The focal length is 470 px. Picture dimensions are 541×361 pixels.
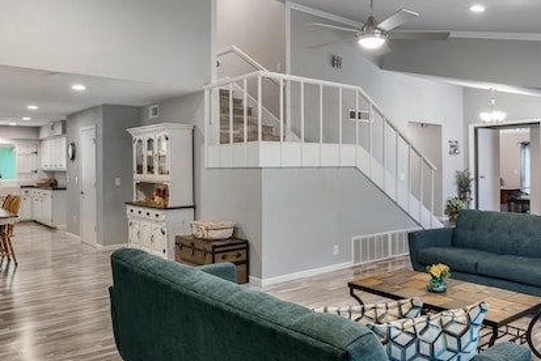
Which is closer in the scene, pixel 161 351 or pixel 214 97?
pixel 161 351

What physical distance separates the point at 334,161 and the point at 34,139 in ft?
30.4

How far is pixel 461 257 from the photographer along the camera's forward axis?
4.66 metres

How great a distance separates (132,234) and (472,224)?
5000 mm

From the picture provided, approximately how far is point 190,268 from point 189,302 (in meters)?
0.31

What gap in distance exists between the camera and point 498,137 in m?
10.4

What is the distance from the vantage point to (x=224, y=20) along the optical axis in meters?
8.85

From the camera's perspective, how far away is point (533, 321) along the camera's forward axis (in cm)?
306

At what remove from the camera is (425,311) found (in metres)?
3.28

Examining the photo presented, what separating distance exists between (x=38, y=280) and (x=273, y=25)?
5050 millimetres

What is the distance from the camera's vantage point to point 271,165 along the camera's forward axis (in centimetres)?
551

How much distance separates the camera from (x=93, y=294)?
17.6 ft

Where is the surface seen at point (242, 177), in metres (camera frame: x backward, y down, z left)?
(-5.82, -0.04, 0.32)

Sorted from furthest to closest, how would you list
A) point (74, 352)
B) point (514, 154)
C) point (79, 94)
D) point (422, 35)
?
point (514, 154) > point (79, 94) > point (422, 35) > point (74, 352)

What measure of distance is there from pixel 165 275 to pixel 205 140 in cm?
423

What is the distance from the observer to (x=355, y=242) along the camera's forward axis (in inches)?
252

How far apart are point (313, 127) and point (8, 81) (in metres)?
4.17

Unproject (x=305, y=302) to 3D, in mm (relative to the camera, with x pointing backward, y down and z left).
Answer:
(-4770, 1248, -370)

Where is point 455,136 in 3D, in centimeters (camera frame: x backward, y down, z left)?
(-1003, -98, -412)

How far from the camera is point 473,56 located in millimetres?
6634

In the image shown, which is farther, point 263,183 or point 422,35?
point 263,183

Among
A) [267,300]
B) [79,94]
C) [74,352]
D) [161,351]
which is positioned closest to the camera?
[267,300]

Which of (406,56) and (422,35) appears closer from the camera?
(422,35)
